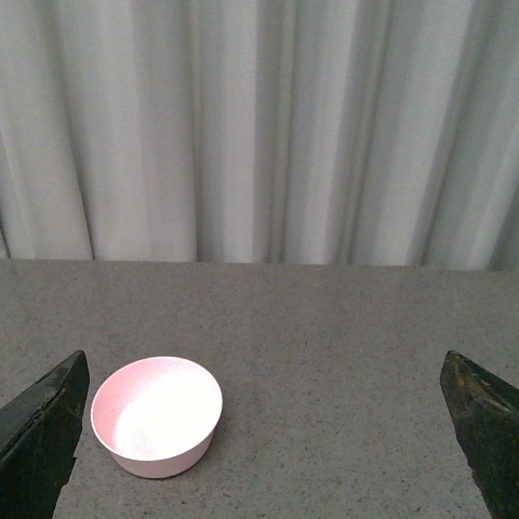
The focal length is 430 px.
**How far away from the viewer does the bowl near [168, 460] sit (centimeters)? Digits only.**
35.7

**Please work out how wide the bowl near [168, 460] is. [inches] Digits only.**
4.8

